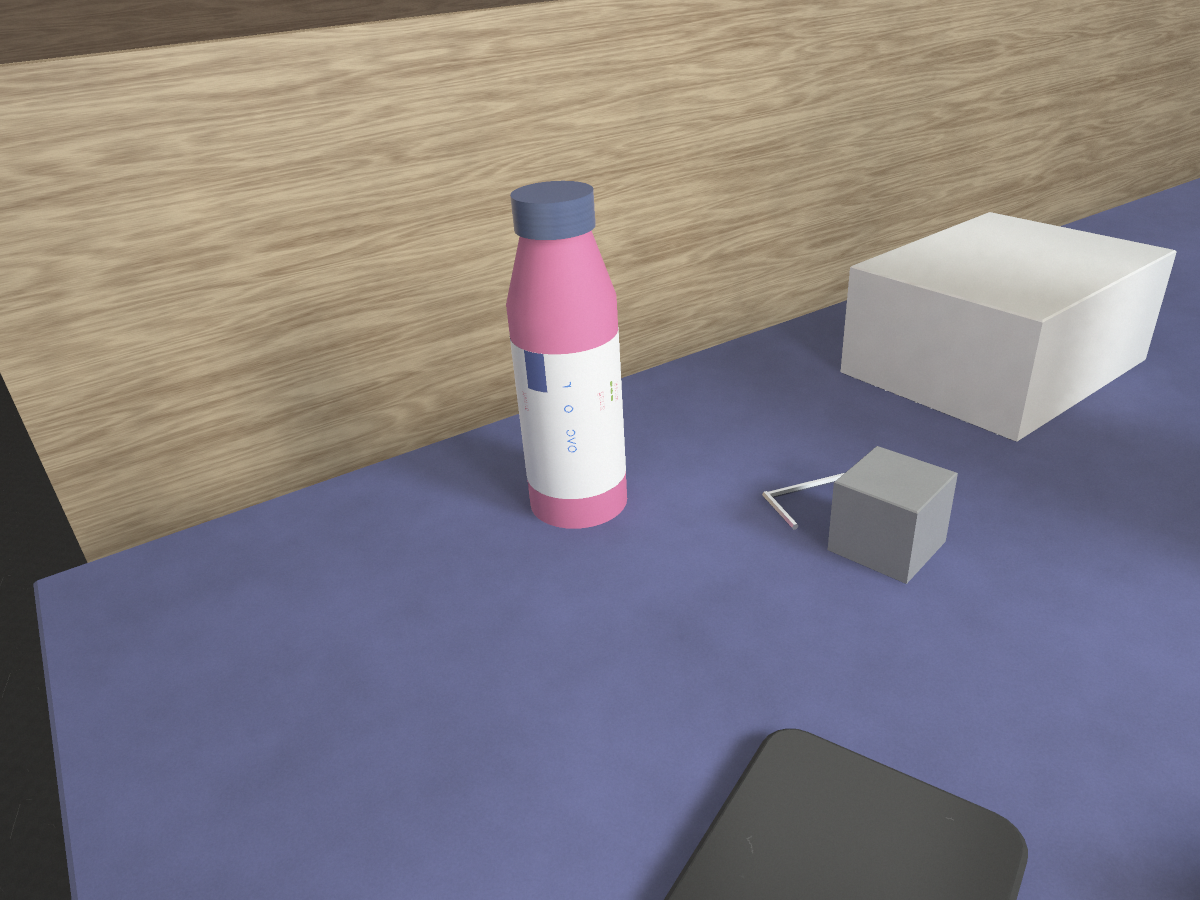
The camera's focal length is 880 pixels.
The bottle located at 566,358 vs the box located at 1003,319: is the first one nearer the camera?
Yep.
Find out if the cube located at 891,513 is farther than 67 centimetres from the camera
Nope.
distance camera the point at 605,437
34.9 centimetres.
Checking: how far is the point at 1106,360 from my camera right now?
43.1 centimetres.
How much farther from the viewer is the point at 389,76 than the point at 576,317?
34.4 centimetres.
